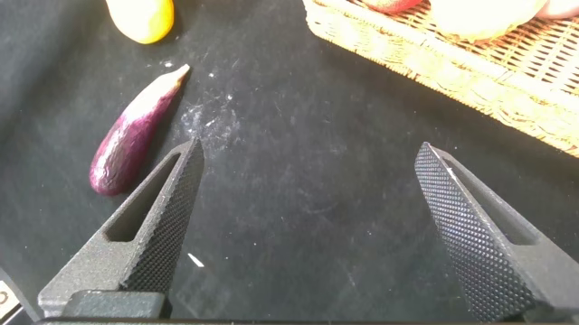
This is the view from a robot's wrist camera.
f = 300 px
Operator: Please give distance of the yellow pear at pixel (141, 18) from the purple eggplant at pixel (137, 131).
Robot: Approx. 5.0 in
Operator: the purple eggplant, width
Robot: Approx. 1.7 in
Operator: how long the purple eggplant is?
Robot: Approx. 5.9 in
